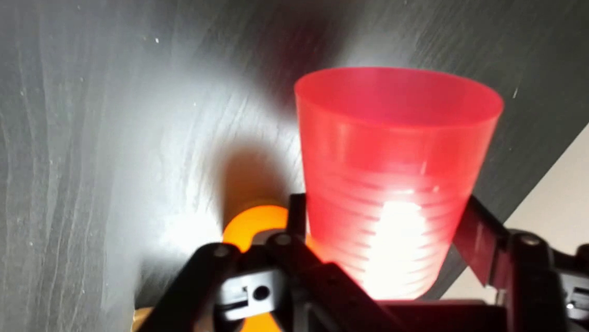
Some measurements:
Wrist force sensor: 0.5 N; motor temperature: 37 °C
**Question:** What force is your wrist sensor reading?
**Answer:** My wrist force sensor reads 0.5 N.

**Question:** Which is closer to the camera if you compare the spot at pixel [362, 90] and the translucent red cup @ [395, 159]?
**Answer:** translucent red cup @ [395, 159]

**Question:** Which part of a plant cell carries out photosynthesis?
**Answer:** The chloroplast

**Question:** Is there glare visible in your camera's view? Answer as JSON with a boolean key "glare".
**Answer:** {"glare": true}

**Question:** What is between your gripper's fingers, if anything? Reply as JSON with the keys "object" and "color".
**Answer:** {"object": "cup", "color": "red"}

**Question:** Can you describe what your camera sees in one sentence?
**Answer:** A translucent red cup sits between black gripper fingers above a dark, wood-grained surface, with an orange object partly hidden behind the gripper.

